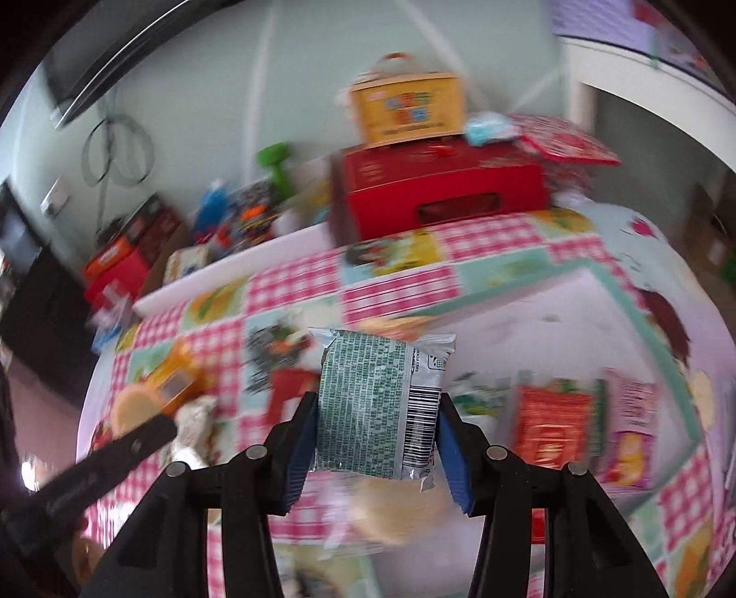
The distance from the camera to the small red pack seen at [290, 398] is 0.234 meters.
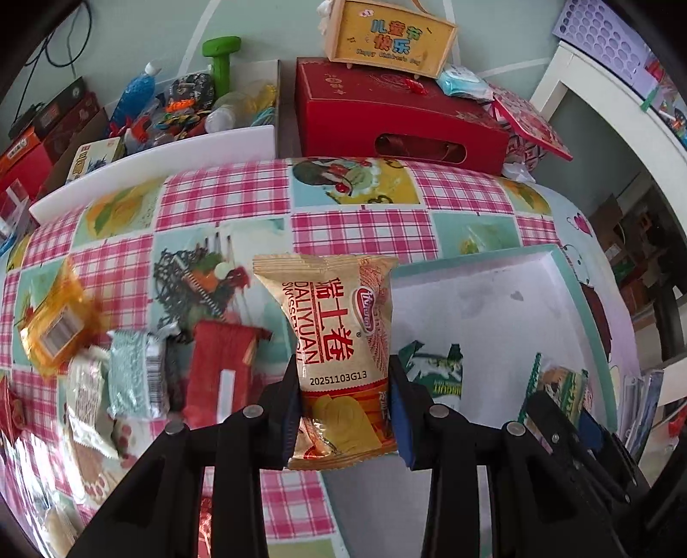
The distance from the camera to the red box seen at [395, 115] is 0.279 meters.
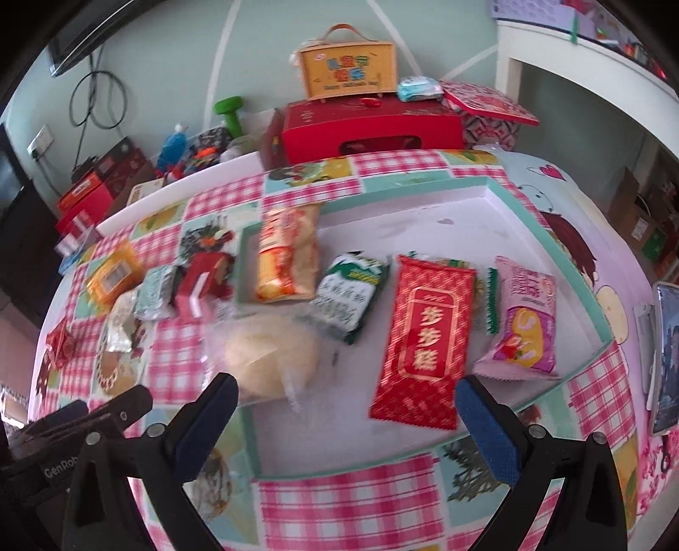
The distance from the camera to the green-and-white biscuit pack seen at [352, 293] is 0.191 meters.
